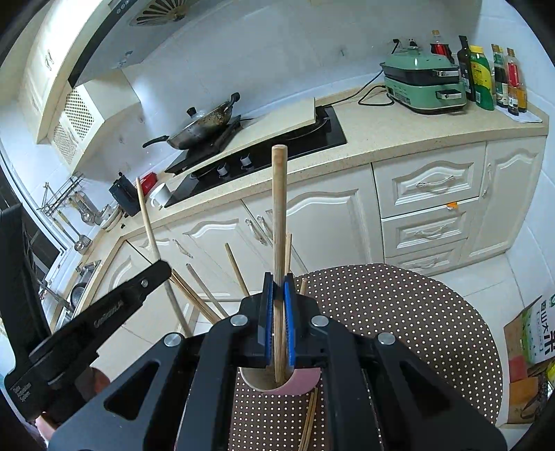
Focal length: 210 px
Operator: Estimate depth: the brown dotted cloth at [398, 312]. Measure in centimeters. Return JSON.
Robot: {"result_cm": 28.5}
Operator: Distance from camera to the pink cup at [301, 383]: does it exceed 50 cm? Return JSON.
Robot: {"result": false}
Operator: depth of the spot at [167, 132]
Measure in centimeters. Return JSON.
Robot: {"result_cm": 109.1}
Operator: i need the depth for the spot at [422, 295]
Measure in centimeters. Return JSON.
Robot: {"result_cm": 28.1}
Operator: Checking: how far is the spot at [236, 65] from my camera right now? Measure in centimeters. Return JSON.
Robot: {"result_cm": 79.6}
Operator: Need depth of the spot at [227, 350] from the camera. Measure in centimeters. Return JSON.
Robot: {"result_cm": 6.3}
